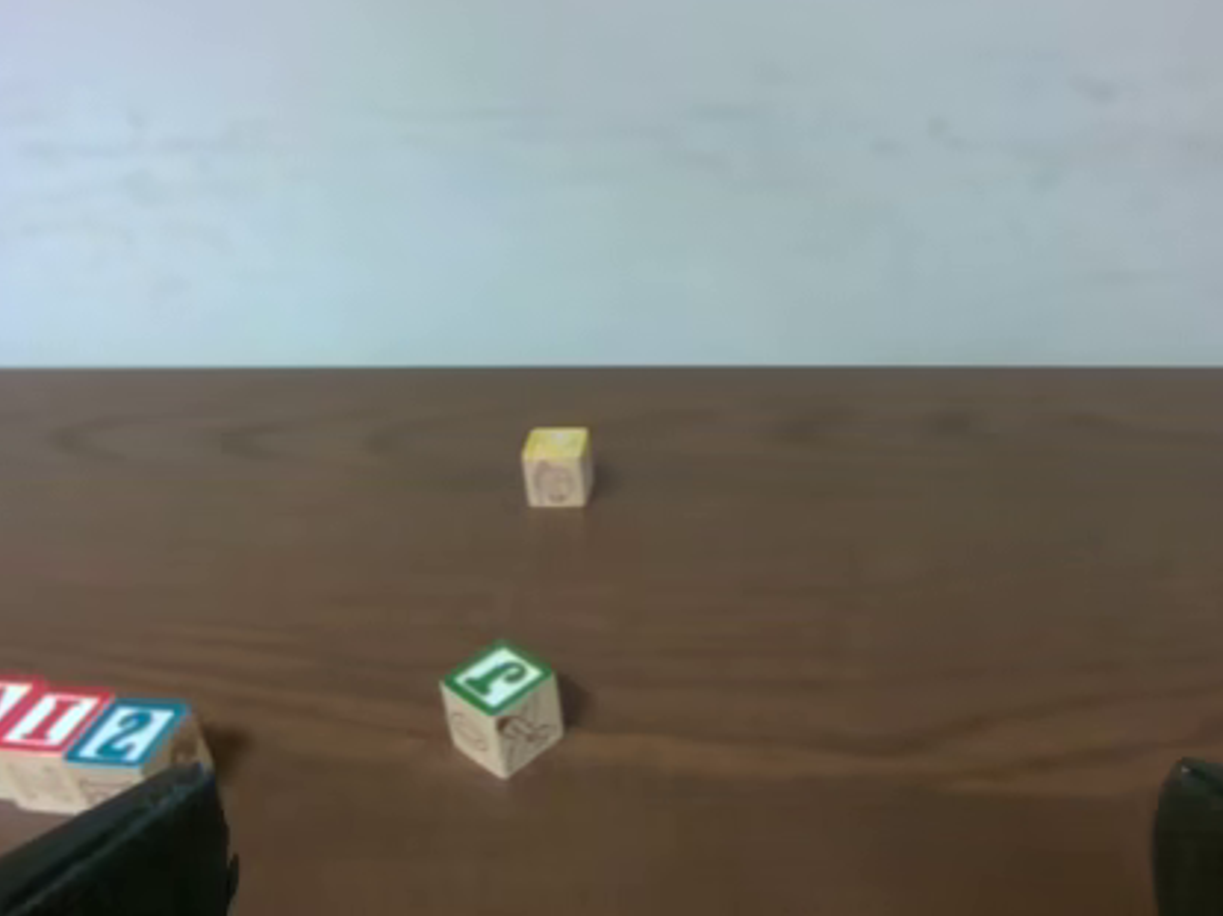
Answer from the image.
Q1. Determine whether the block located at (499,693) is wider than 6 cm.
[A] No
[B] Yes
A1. A

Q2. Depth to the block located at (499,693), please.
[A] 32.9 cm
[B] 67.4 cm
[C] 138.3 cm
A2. A

